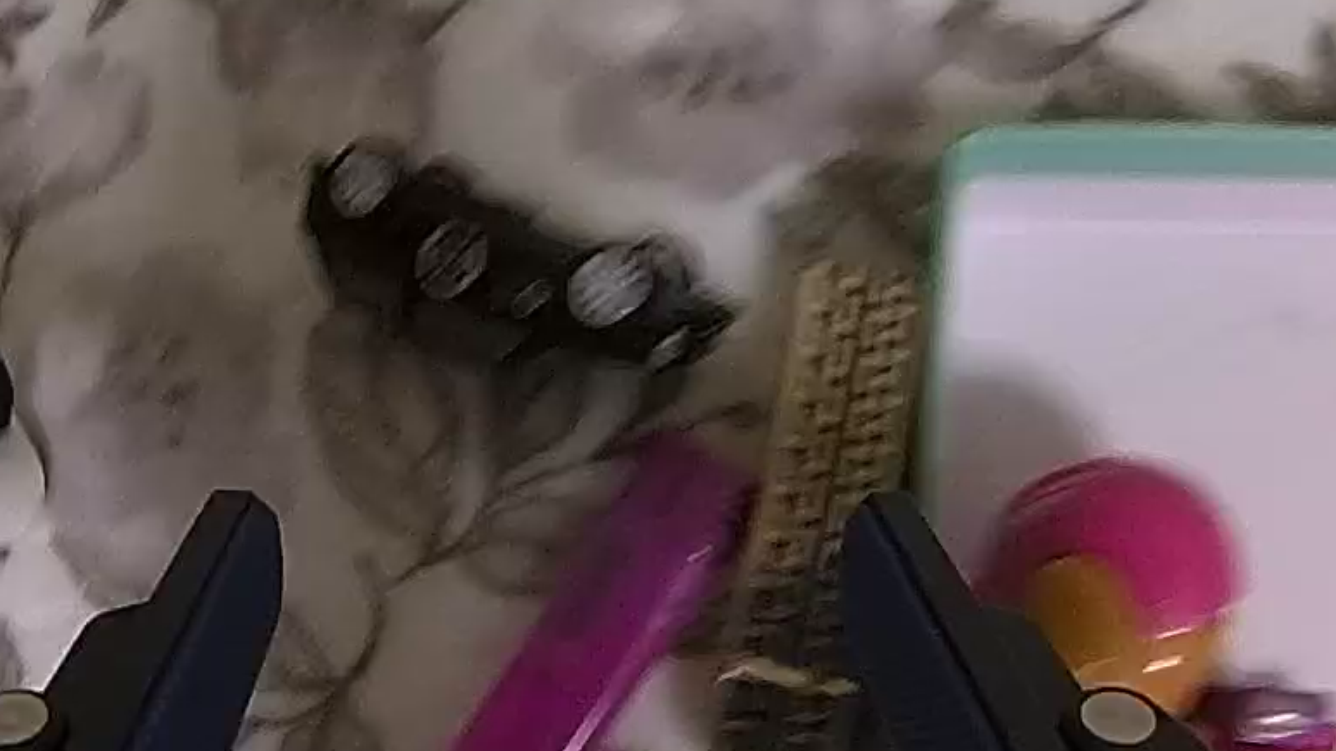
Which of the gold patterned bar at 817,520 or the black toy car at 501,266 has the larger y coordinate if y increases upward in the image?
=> The black toy car.
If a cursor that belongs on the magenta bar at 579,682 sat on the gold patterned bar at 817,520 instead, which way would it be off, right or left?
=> Right.
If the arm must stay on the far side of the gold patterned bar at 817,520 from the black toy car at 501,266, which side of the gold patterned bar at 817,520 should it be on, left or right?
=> Right.
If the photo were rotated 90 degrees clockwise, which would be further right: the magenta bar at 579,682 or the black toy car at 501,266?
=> The black toy car.
